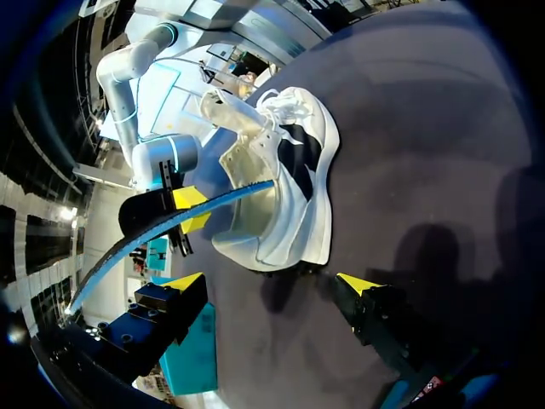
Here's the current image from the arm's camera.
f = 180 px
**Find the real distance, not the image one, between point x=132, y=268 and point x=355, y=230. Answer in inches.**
280.7in

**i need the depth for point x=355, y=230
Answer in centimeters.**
18.2cm

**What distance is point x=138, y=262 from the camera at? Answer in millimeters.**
4942mm

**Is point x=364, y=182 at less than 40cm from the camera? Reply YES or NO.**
YES

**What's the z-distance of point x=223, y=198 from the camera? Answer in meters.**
0.123m

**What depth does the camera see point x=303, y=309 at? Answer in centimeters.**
20.4cm

